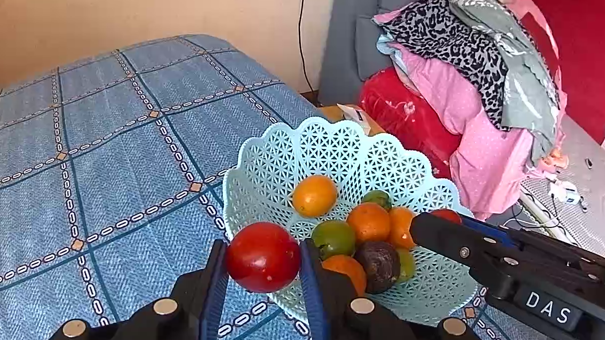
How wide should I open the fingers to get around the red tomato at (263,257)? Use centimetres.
About 2.8 centimetres across.
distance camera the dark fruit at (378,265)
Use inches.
Maybe 8.1 inches.
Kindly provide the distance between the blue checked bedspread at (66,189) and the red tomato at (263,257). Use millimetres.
Just about 264 millimetres.
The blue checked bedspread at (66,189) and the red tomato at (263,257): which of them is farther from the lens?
The blue checked bedspread is further away.
